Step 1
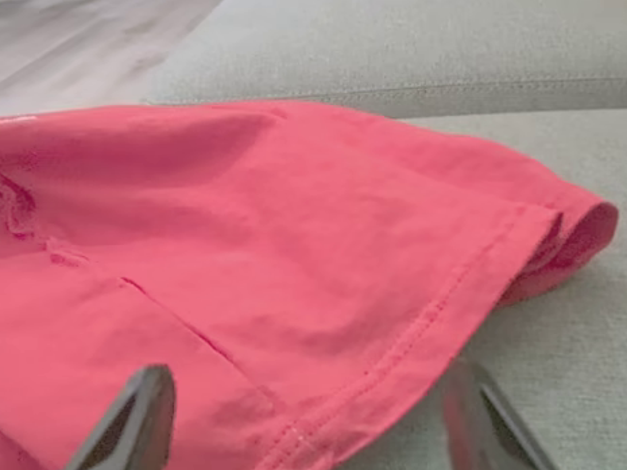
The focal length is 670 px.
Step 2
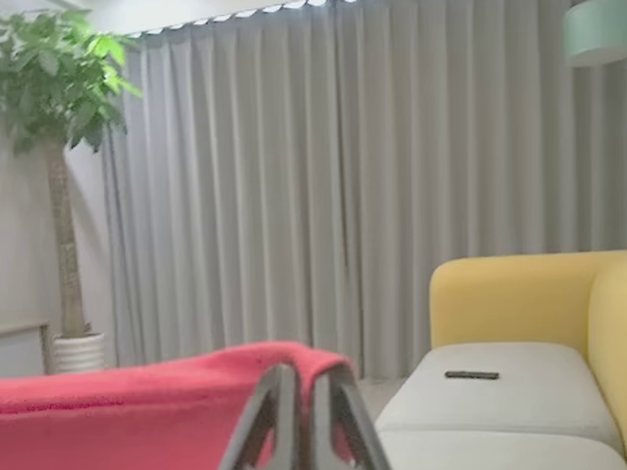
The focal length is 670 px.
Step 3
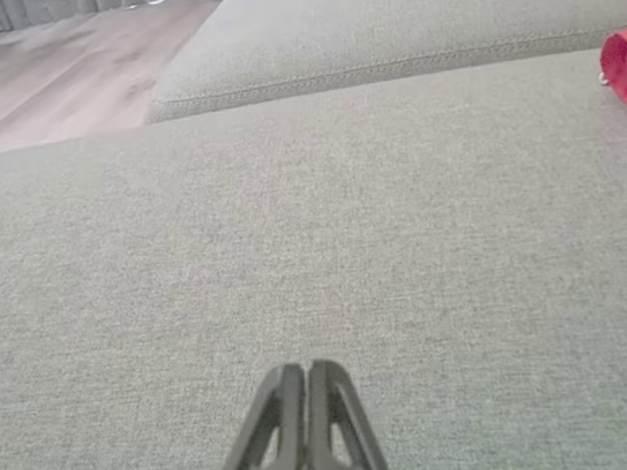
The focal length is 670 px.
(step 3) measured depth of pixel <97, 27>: 136.6 inches
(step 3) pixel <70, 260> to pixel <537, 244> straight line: 7.7 inches
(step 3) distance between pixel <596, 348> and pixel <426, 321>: 2.0 inches
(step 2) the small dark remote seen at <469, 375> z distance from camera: 72.0 inches
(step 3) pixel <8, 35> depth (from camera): 150.5 inches
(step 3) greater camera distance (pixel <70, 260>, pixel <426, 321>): pixel <70, 260>
